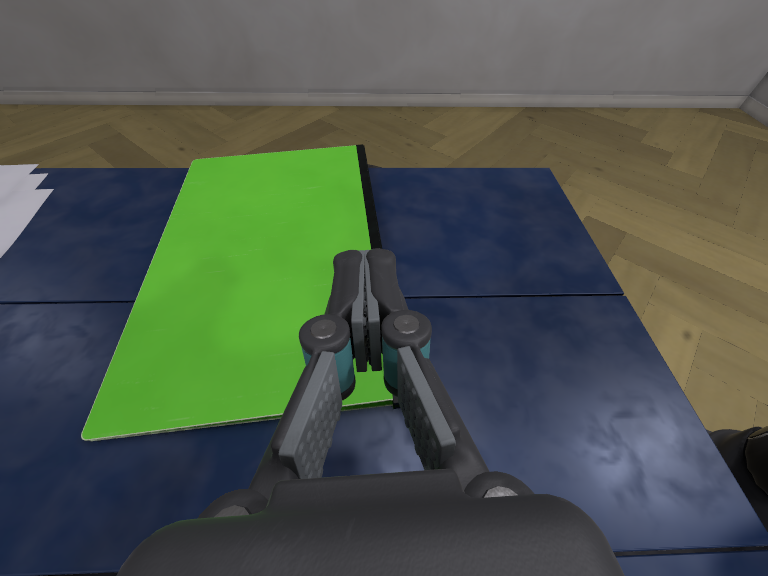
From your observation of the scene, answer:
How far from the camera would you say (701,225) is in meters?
1.57

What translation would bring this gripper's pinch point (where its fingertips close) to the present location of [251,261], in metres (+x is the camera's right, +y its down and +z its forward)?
(-0.129, -0.029, 0.217)

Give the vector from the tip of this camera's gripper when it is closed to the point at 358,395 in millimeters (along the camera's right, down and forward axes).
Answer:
(-12, 80, 126)

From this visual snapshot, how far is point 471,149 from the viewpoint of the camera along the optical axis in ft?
6.42

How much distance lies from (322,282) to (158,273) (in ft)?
0.55

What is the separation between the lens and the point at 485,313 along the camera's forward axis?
1.072ft

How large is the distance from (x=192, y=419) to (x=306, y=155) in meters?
0.36

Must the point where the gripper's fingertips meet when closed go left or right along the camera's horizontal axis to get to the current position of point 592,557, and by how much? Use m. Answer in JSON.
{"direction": "right", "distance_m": 0.034}

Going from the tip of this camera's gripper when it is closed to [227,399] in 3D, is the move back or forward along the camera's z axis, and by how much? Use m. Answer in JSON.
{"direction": "forward", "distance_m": 0.126}

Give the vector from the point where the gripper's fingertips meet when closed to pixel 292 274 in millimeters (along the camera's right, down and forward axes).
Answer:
(-84, -15, 204)

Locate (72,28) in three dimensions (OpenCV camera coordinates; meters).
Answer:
(-1.738, -1.448, 1.914)

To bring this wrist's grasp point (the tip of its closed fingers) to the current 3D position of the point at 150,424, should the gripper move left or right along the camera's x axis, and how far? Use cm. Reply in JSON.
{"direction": "left", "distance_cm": 16.5}

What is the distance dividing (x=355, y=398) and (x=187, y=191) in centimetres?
34.9

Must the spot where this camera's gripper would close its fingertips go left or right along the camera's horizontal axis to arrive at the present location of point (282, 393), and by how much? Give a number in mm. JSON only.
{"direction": "left", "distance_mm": 71}

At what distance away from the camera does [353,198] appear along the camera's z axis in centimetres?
41.5

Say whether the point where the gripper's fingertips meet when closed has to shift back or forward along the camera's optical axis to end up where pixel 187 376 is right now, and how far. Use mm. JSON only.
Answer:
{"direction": "forward", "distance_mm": 139}

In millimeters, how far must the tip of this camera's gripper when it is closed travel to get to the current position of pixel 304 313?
188

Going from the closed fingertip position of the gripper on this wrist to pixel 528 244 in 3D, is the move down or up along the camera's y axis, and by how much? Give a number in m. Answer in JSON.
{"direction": "up", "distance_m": 0.051}

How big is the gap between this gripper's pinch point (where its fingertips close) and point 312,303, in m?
0.19

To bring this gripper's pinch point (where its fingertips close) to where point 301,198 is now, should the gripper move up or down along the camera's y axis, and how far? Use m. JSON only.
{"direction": "up", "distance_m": 0.111}
